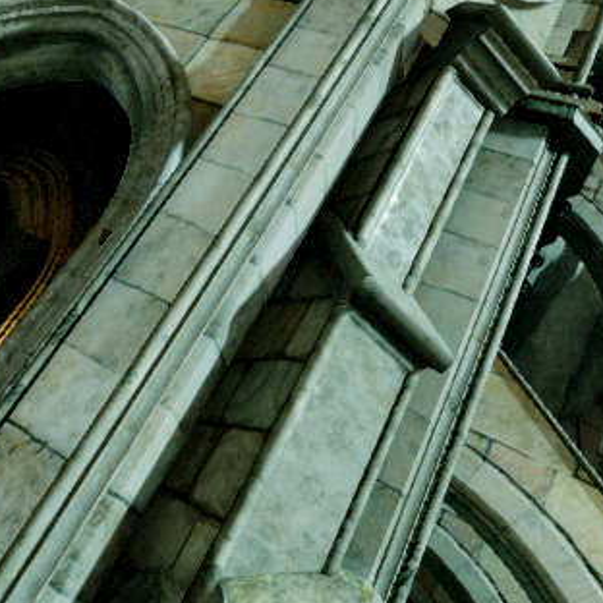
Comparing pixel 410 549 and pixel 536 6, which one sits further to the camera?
pixel 536 6

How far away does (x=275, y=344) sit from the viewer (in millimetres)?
3950

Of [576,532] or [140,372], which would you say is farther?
[576,532]

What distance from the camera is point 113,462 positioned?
3.18 metres

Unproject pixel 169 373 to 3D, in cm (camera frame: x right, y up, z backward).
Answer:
(-74, -39, -340)

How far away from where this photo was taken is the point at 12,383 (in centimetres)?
323

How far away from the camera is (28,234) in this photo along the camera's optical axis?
8787mm

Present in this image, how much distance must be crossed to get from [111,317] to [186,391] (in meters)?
0.58

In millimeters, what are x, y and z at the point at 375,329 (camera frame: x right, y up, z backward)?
(399, -138, -3790)

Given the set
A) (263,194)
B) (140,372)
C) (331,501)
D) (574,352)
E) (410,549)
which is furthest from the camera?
(574,352)

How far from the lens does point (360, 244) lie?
13.7 feet

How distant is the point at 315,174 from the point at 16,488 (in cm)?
255

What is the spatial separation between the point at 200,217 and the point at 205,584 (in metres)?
1.94

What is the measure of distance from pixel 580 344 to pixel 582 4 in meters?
14.4

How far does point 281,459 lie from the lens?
11.0ft

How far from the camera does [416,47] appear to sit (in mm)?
5727

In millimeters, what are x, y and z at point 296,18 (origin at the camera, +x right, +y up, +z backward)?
(-41, 2163, -4530)

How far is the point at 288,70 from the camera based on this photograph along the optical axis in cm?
429

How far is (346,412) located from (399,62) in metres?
2.92

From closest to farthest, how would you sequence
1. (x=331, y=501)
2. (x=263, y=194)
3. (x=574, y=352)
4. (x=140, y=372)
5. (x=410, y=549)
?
(x=140, y=372)
(x=331, y=501)
(x=263, y=194)
(x=410, y=549)
(x=574, y=352)

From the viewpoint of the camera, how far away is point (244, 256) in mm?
3745

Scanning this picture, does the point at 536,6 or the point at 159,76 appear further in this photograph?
the point at 536,6

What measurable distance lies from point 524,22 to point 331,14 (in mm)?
2455
